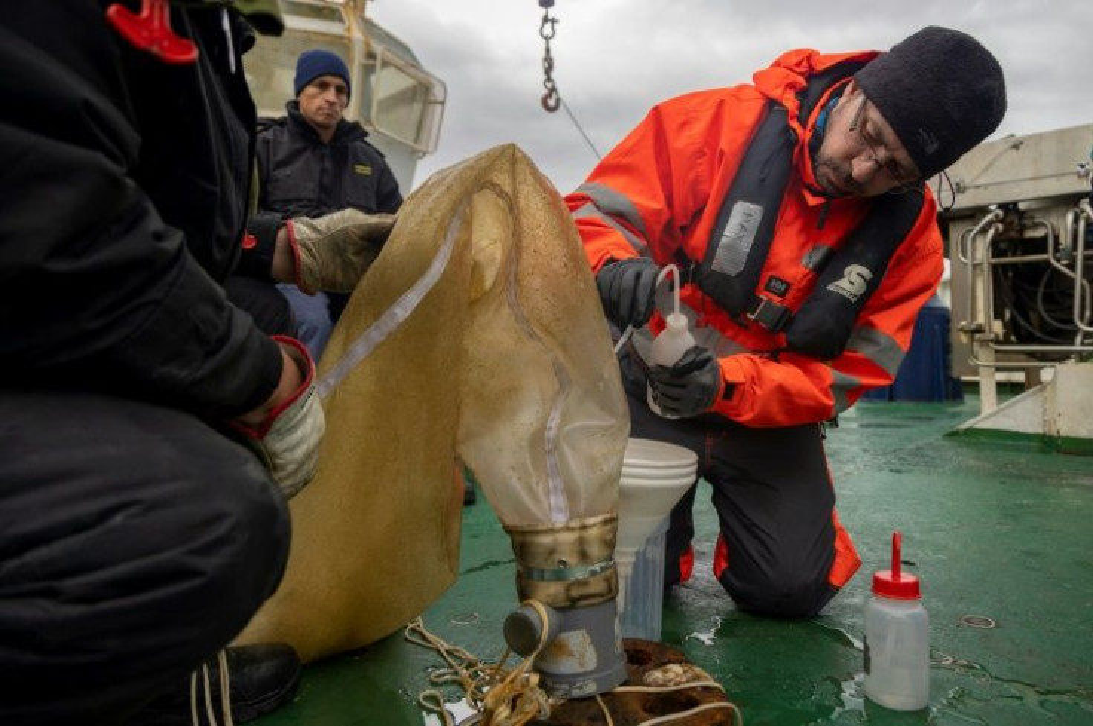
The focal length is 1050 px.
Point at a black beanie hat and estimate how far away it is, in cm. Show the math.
Position in the image: (937, 94)
Edge pixels: (888, 51), (983, 138)
Size in pixels = sqrt((983 - 888)^2 + (138 - 51)^2) = 129 px
Physical size ≈ 22.6 cm
Depth = focal length * physical size / size in pixels = 1050 * 22.6 / 129 = 184.0 cm
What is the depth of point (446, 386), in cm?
152.9
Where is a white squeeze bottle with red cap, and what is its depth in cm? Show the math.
Position in the image: (897, 639)
Edge pixels: (893, 533), (900, 710)
Size in pixels = sqrt((900 - 893)^2 + (710 - 533)^2) = 177 px
Physical size ≈ 26.2 cm
Depth = focal length * physical size / size in pixels = 1050 * 26.2 / 177 = 155.4 cm
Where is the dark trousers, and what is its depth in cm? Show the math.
Position in the image: (752, 505)
Edge pixels: (624, 360), (826, 603)
Size in pixels = sqrt((826 - 624)^2 + (603 - 360)^2) = 316 px
Physical size ≈ 63.8 cm
Depth = focal length * physical size / size in pixels = 1050 * 63.8 / 316 = 212.0 cm
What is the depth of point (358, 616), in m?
1.653
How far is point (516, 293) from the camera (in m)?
1.492
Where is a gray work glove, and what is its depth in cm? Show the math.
Position in the image: (290, 429)
Edge pixels: (285, 496), (300, 343)
Size in pixels = sqrt((300 - 285)^2 + (496 - 343)^2) = 154 px
Physical size ≈ 18.1 cm
Depth = focal length * physical size / size in pixels = 1050 * 18.1 / 154 = 123.4 cm
